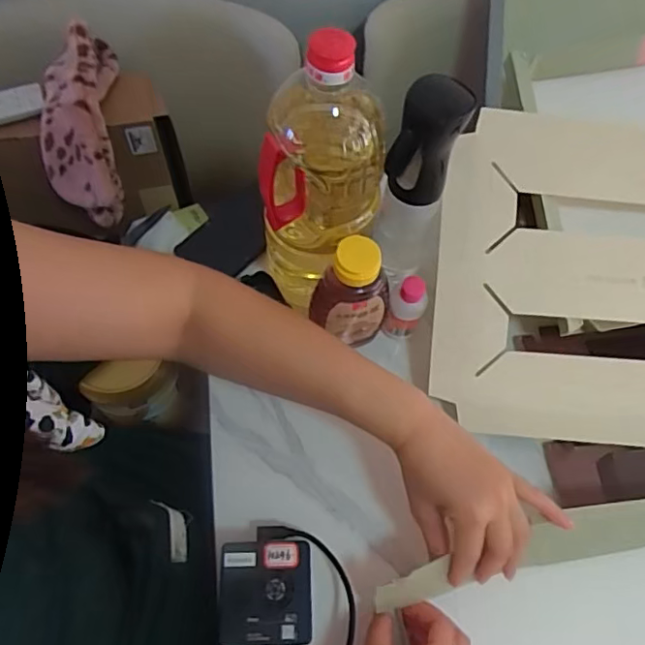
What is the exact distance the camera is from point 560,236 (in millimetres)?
544

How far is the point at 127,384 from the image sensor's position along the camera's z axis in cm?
68.6

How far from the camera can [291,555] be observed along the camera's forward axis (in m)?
0.462

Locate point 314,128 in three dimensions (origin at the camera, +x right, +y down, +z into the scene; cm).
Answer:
(-0.7, -17.0, 49.0)

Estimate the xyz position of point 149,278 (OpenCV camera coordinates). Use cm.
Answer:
(-12.9, -3.3, 41.5)

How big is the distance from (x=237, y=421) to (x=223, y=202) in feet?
1.664

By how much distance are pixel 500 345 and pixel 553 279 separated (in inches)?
3.23

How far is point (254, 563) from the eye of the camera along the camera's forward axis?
46.1 centimetres

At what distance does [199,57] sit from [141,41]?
8.1cm

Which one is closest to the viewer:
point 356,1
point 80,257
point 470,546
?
point 80,257

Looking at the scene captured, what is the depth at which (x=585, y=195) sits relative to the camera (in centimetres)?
54.9

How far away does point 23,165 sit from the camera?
677 mm

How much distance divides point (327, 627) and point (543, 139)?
0.489m

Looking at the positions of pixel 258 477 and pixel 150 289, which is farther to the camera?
pixel 258 477

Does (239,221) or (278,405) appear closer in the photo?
(278,405)

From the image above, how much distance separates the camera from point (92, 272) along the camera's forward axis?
388 mm

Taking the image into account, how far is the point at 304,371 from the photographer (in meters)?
0.451

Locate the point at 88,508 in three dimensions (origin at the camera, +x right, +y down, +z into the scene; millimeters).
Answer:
(-196, 157, 468)

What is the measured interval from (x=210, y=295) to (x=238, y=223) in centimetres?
55.2

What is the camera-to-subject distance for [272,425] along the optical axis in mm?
560

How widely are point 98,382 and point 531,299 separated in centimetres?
50.2

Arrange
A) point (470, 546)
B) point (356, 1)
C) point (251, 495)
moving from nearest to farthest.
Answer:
point (470, 546) → point (251, 495) → point (356, 1)

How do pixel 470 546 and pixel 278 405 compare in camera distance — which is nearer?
pixel 470 546
